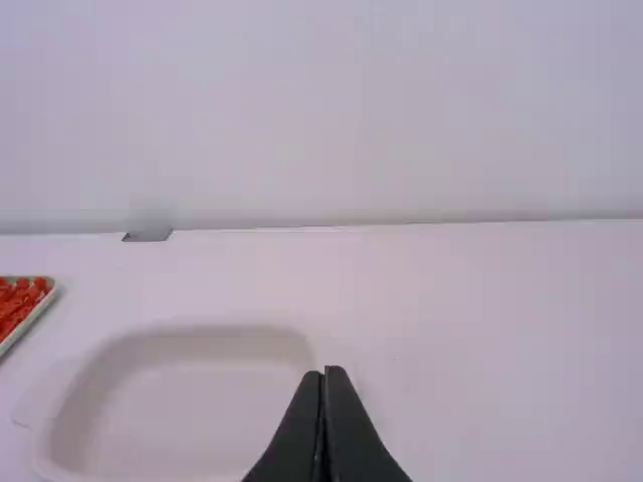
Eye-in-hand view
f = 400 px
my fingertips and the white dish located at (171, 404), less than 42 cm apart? Yes
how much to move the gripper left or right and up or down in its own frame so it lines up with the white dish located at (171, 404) 12.4 cm left / 18.0 cm down
